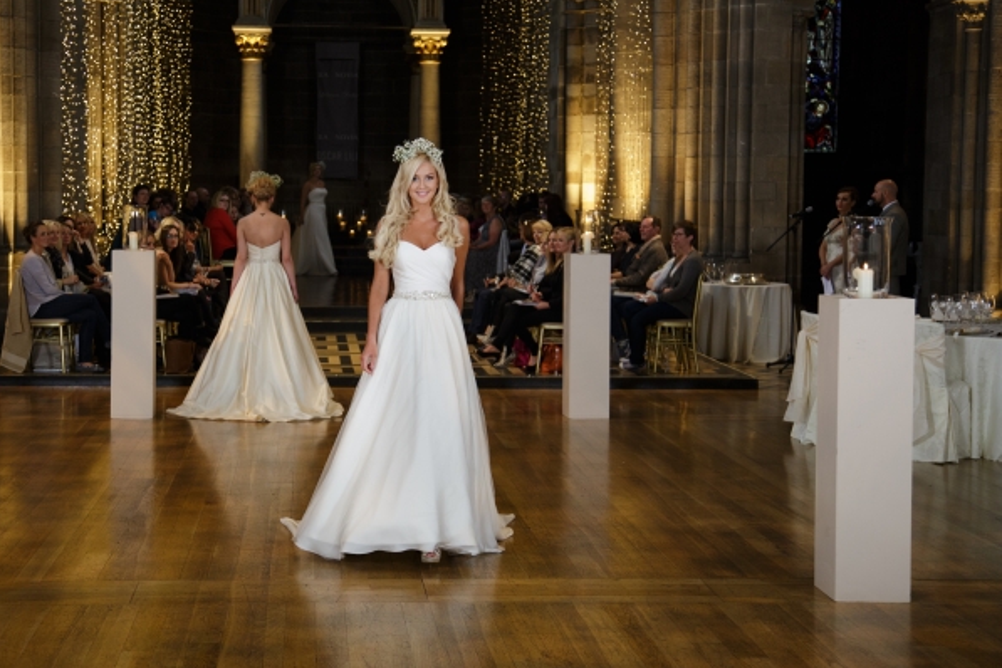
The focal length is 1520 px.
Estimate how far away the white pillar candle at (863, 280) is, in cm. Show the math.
Edge pixels: (865, 263), (870, 298)
True span ≈ 13.0 cm
Span in the image = √((870 - 865)² + (298 - 263)²) = 35 px
Distance from the camera = focal length · true span / span in the image = 1520 · 13.0 / 35 = 564.6 cm
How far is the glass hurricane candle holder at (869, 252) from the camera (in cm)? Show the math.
Edge pixels: (867, 216), (866, 297)
True span ≈ 30.0 cm
Span in the image = √((867 - 866)² + (297 - 216)²) = 81 px
Distance from the camera = focal length · true span / span in the image = 1520 · 30.0 / 81 = 563.0 cm
